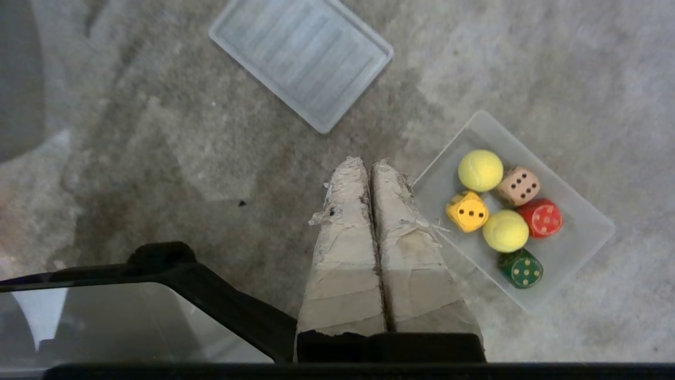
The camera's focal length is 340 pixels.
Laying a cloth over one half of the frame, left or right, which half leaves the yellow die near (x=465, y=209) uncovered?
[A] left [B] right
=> [A]
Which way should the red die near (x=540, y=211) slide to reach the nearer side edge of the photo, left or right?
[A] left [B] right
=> [B]
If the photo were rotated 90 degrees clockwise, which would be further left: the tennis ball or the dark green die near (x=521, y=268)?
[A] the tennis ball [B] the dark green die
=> [B]
